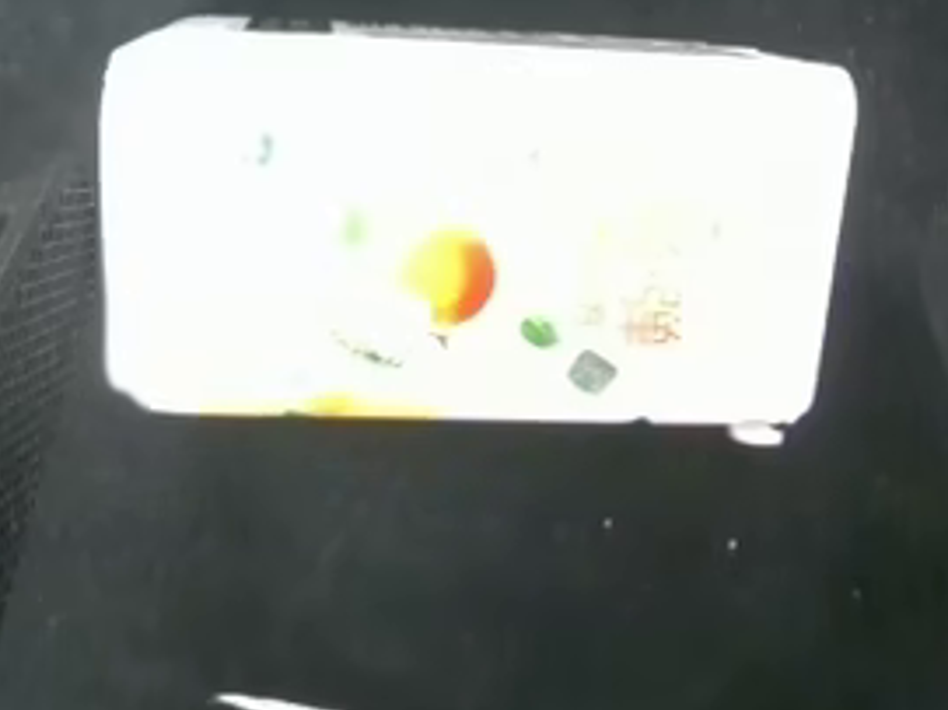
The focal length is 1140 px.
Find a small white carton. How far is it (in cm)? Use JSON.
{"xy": [484, 229], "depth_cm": 11.9}
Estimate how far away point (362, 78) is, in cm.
11.6
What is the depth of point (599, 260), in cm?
12.1
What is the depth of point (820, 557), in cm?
18.0
